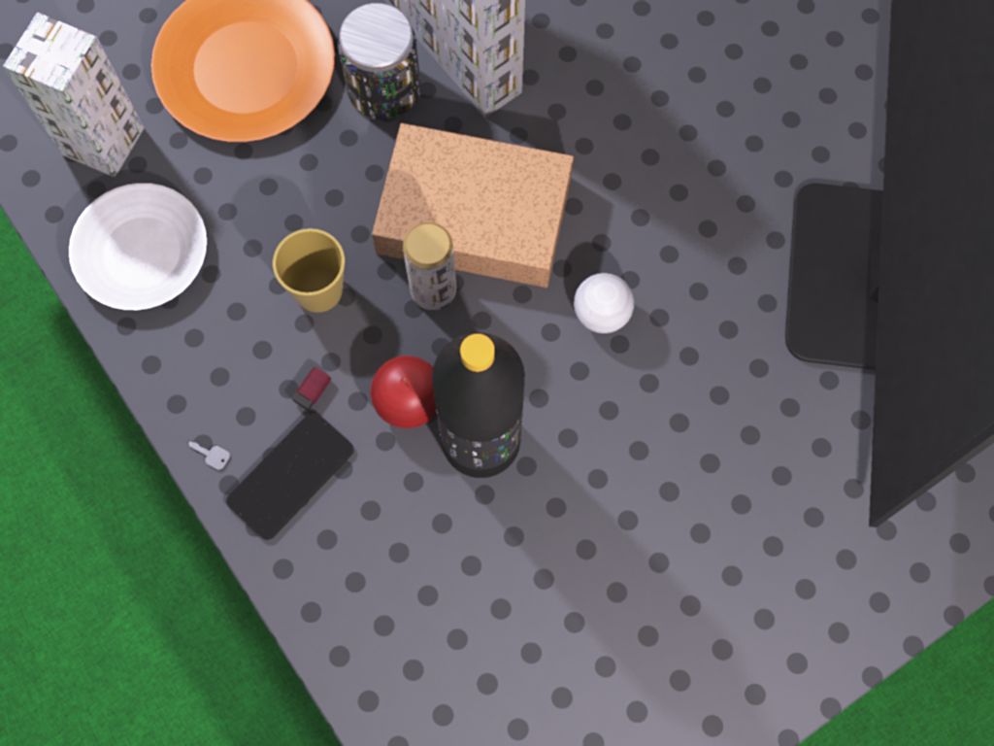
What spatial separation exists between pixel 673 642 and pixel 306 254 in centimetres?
58.7

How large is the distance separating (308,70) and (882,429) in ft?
2.598

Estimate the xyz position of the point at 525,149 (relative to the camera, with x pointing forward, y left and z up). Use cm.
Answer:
(154.5, -3.3, 25.5)

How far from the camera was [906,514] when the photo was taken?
1.475m

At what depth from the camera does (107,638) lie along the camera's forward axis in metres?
2.065

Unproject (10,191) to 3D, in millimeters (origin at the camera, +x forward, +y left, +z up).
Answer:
(1591, 572, 213)

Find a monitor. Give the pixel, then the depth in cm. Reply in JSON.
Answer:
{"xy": [912, 256], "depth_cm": 133.2}

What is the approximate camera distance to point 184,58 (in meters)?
1.635

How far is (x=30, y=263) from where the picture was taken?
2251 millimetres

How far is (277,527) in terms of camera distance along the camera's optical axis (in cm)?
146.2

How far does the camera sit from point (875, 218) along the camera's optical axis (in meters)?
1.571

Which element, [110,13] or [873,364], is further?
[110,13]

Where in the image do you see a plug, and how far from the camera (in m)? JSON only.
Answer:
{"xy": [312, 389], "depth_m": 1.498}

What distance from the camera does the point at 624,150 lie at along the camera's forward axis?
1.608 metres

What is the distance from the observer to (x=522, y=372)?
50.22 inches

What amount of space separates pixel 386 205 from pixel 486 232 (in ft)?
0.385

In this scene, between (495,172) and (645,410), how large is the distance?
31.8 cm

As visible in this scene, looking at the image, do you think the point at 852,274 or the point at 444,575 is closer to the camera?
the point at 444,575
